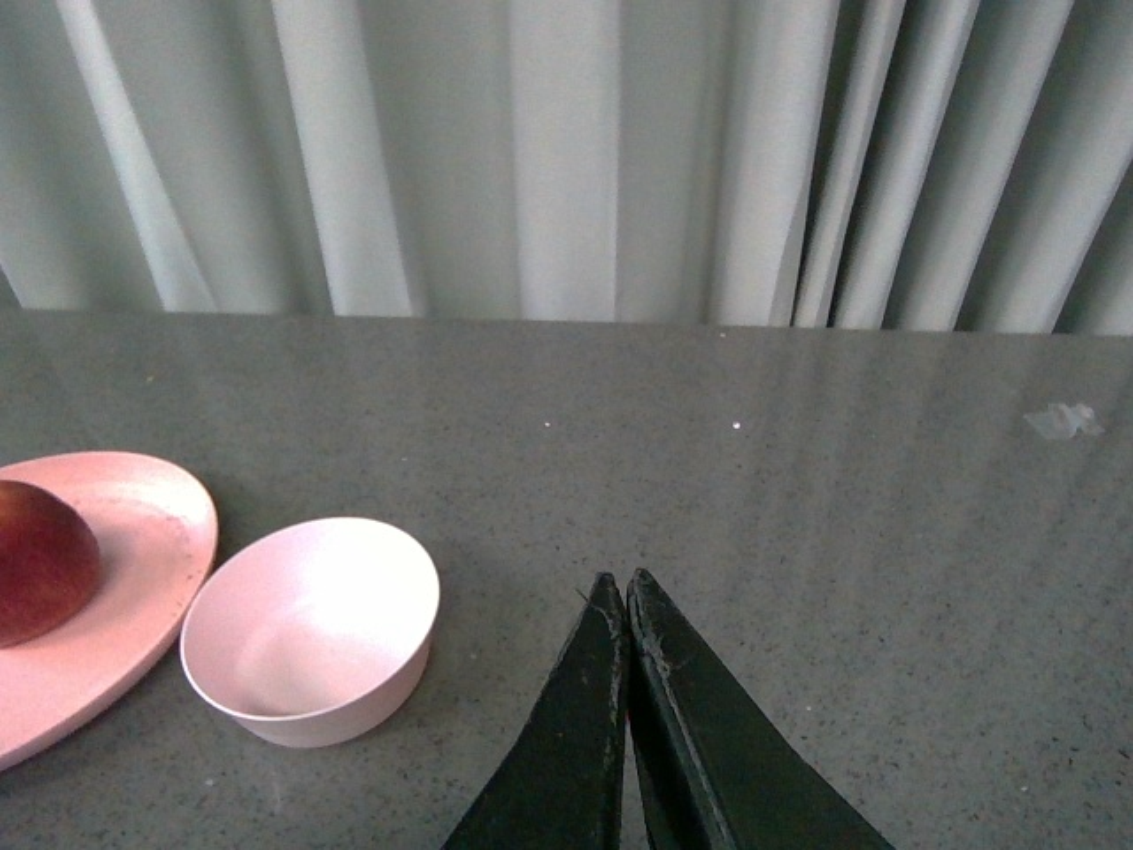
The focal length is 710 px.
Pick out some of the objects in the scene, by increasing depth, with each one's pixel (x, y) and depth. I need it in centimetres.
red apple: [50, 565], 35.8 cm
pink bowl: [314, 633], 37.3 cm
pink plate: [154, 525], 43.7 cm
white curtain: [847, 163], 56.1 cm

